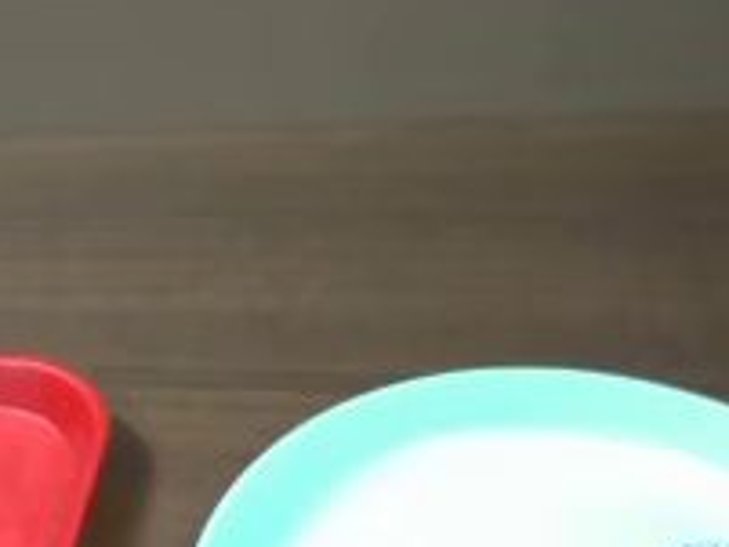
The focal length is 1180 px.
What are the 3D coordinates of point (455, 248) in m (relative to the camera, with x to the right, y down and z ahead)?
(0.036, -0.011, 0.521)

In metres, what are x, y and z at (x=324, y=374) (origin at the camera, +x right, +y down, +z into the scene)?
(-0.016, 0.037, 0.442)

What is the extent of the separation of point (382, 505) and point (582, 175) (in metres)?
0.26

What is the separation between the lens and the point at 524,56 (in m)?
0.62

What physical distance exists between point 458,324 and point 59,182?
226 millimetres

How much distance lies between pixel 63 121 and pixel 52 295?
17.1cm

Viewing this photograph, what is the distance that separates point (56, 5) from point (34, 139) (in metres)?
0.08

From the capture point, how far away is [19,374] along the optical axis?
0.41m

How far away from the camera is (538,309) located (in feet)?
1.57

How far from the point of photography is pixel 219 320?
473mm

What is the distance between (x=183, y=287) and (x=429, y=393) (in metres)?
0.15

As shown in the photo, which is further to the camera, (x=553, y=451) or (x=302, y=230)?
(x=302, y=230)

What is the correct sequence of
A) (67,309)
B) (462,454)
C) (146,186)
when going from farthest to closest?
(146,186) > (67,309) > (462,454)

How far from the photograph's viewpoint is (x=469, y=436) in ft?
1.24

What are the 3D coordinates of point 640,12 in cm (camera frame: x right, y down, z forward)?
(13.1, -12.8, 60.9)

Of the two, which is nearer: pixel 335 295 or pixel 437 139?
pixel 335 295

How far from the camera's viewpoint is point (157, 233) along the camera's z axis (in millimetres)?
534

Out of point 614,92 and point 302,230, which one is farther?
point 614,92

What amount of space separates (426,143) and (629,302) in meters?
0.17

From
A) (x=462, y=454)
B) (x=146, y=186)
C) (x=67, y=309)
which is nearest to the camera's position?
(x=462, y=454)

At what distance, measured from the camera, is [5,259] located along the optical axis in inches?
20.30

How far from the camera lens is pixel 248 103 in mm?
628

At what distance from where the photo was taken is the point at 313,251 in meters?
0.52
